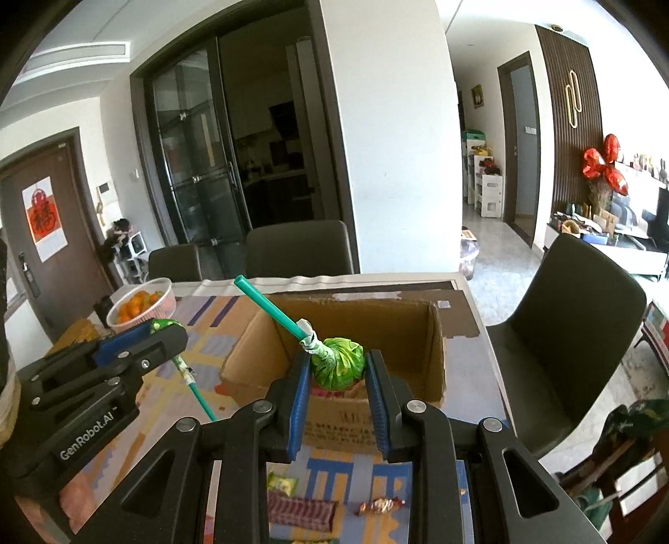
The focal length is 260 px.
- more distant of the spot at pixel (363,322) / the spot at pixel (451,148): The spot at pixel (451,148)
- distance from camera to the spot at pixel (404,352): 35.3 cm
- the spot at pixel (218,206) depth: 163.2 cm
